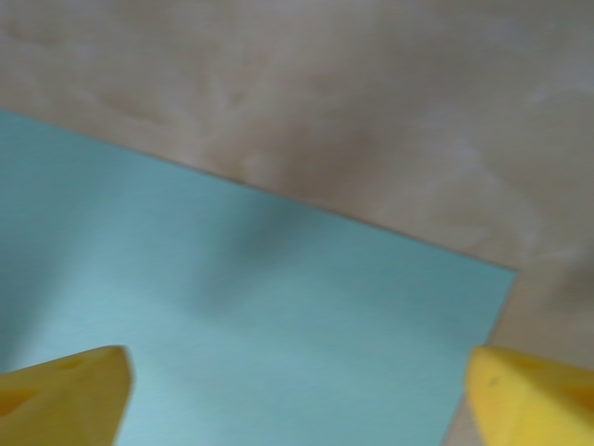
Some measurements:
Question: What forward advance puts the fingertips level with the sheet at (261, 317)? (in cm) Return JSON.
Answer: {"estimate_cm": 1.9}

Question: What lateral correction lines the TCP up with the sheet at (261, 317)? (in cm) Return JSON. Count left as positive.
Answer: {"left_cm": 1.1}

